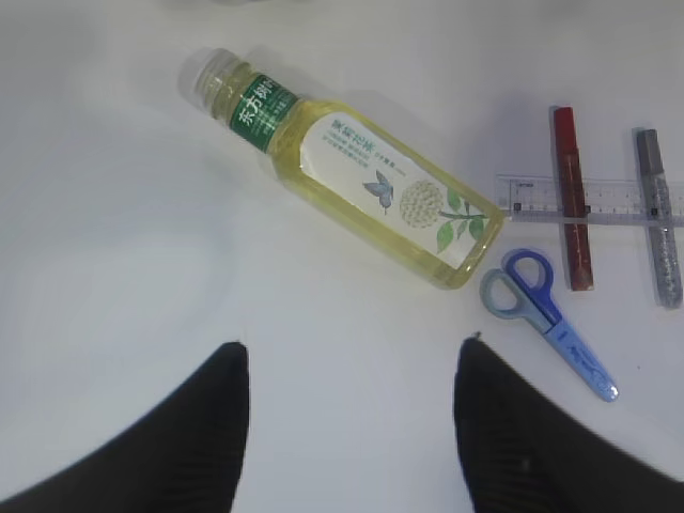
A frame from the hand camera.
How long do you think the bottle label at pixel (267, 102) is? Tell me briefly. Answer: 0.039 m, roughly.
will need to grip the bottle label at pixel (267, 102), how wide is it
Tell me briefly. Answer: I'd put it at 0.028 m.
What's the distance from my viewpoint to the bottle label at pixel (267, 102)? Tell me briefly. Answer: Maybe 0.318 m.
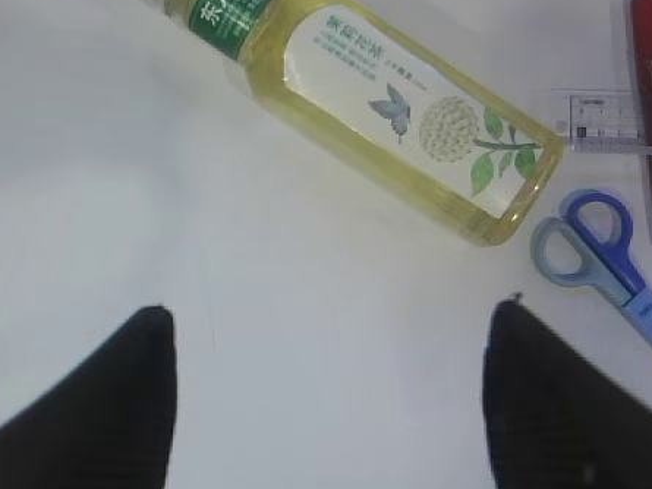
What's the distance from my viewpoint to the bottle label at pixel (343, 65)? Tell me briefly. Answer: Maybe 0.310 m.
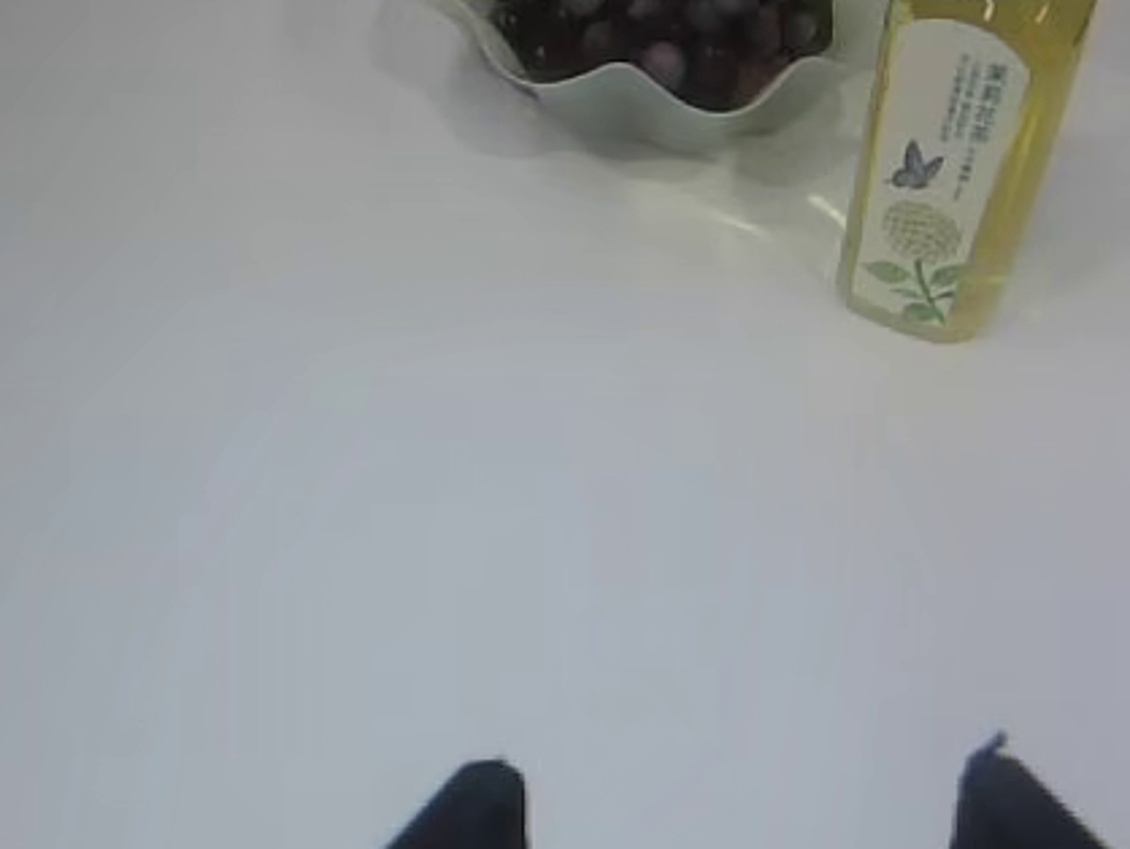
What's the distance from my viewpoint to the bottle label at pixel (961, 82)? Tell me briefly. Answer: Maybe 0.387 m.
